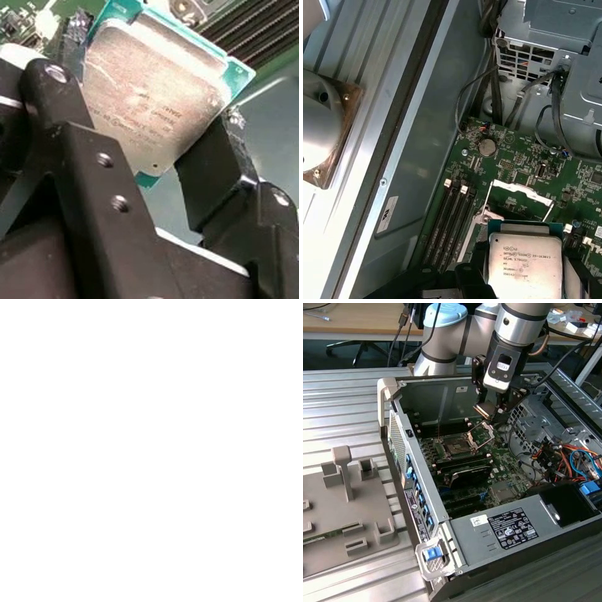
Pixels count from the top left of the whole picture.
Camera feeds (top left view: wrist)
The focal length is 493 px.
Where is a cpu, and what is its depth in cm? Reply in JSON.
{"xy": [153, 98], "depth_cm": 14.5}
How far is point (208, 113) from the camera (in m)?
0.148
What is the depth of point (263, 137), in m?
0.255
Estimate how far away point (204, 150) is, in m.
0.150
